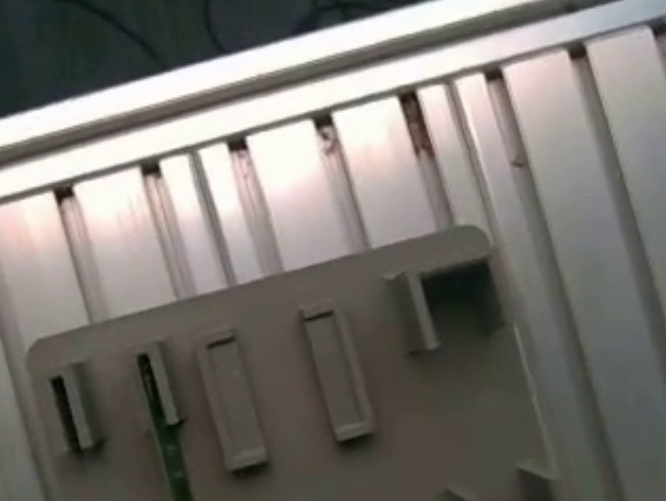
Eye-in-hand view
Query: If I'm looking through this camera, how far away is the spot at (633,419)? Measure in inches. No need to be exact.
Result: Around 15 in.
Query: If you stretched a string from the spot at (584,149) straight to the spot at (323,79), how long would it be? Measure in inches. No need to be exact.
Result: Around 5 in.
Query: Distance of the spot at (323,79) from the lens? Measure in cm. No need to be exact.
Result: Around 39 cm.
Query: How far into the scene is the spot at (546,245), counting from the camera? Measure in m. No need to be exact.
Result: Around 0.39 m.
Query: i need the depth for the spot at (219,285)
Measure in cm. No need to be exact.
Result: Around 37 cm.
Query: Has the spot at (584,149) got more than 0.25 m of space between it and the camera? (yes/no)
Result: Yes.
